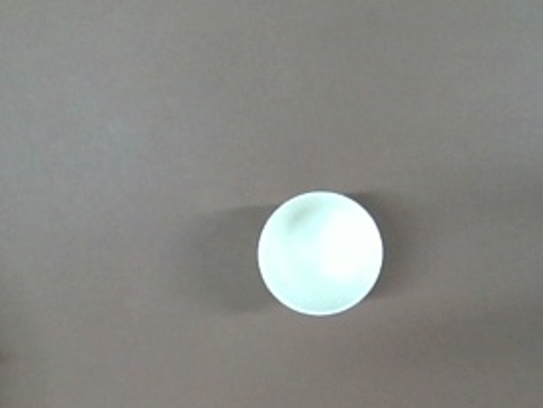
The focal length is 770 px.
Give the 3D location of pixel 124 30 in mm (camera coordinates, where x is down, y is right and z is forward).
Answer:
(-119, -103, 559)

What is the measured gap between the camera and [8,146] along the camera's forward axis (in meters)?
0.56

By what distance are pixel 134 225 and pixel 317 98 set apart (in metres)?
0.16

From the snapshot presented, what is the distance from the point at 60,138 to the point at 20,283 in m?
0.11

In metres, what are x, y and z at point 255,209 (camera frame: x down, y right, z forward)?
(0.005, -0.012, 0.564)

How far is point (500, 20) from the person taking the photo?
55.7cm

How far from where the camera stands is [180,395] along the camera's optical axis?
57.1 centimetres

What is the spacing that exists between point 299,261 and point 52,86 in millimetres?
221

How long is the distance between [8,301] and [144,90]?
0.609ft

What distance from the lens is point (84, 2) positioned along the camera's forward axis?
0.56m

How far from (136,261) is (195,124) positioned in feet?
0.35

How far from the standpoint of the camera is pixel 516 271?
0.56 meters

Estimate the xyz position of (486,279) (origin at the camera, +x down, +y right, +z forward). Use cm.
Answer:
(5.6, 15.6, 56.5)

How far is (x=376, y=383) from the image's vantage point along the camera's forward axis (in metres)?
0.57

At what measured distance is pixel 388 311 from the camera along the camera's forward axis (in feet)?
1.86

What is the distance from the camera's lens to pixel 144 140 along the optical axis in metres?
0.56

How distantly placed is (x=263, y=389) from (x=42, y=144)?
0.793ft

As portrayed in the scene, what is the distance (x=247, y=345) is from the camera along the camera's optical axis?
569mm
